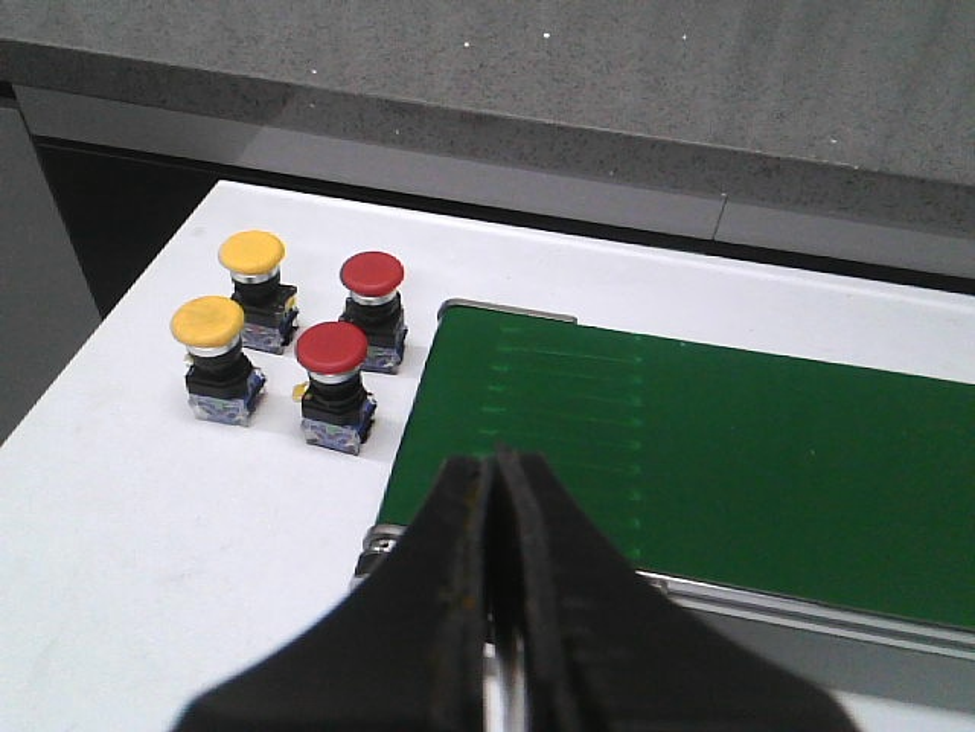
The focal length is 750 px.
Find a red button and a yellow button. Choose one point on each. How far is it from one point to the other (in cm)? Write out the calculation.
Red button: pixel (370, 273), depth: about 44.6 cm
Yellow button: pixel (207, 321), depth: about 40.7 cm
Offset across the image: about 8.7 cm
Depth offset = 44.6 - 40.7 = 3.9 cm
Distance = sqrt(offset across the image^2 + depth offset^2) = sqrt(8.7^2 + 3.9^2) = 9.5 cm
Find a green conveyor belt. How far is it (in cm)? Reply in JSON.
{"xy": [739, 468], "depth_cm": 36.7}
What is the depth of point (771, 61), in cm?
65.4
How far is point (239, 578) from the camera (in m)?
0.384
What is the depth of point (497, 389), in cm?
39.5
